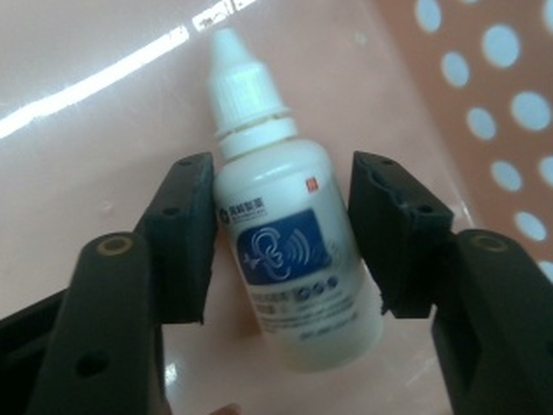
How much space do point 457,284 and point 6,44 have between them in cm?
12.8

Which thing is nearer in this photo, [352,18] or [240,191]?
[240,191]

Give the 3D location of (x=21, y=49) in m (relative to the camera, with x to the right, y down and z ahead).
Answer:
(-0.071, -0.044, 0.103)

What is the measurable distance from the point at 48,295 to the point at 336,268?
3.29 inches

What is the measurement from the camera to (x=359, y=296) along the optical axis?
95mm

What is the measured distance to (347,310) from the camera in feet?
0.30

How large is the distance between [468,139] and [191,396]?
111mm

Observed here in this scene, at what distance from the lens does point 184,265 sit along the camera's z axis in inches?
2.99

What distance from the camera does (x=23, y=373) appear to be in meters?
0.06

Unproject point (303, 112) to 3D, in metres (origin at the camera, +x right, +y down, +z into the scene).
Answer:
(0.008, -0.028, 0.112)

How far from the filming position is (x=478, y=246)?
0.07 metres

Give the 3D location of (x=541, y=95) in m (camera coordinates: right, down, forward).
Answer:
(0.053, -0.023, 0.078)

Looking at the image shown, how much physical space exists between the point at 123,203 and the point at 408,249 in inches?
3.09

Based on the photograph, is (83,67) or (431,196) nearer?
(431,196)

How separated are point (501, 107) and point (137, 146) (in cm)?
9.4

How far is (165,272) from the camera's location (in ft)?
0.25

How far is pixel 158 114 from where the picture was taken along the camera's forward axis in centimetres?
10.8

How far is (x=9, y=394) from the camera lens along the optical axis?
59 millimetres

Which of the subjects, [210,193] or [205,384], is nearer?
[210,193]

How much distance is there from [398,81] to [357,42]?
1.7cm

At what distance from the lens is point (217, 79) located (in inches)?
3.55
